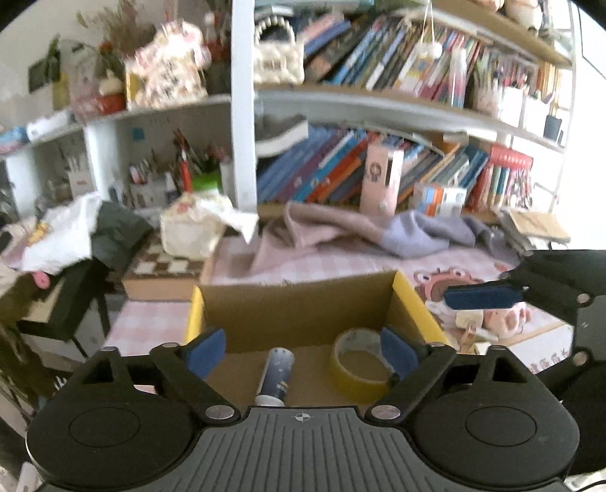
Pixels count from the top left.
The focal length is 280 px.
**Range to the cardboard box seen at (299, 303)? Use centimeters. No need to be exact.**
32 cm

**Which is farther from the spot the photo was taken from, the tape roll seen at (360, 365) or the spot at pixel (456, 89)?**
the spot at pixel (456, 89)

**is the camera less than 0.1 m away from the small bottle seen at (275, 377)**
no

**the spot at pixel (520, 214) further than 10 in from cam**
yes

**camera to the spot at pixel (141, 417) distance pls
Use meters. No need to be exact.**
0.05 m

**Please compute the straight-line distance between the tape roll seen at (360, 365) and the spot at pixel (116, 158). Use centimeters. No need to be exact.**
81 cm

